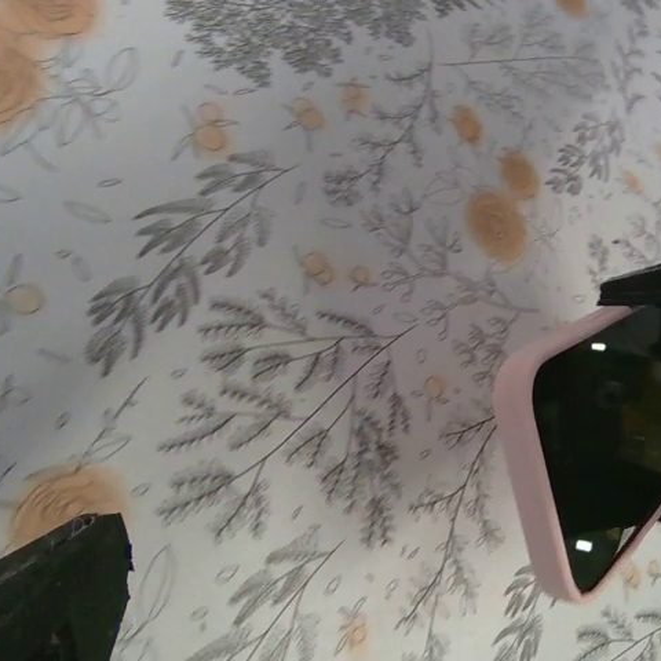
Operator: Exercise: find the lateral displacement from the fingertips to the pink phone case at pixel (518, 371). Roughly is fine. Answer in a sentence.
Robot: Lining my fingers up with the pink phone case takes a sideways move of 3 centimetres right.
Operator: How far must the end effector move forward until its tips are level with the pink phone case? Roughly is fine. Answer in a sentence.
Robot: Measured along the approach axis, the fingertips are short of the pink phone case by 7 centimetres.
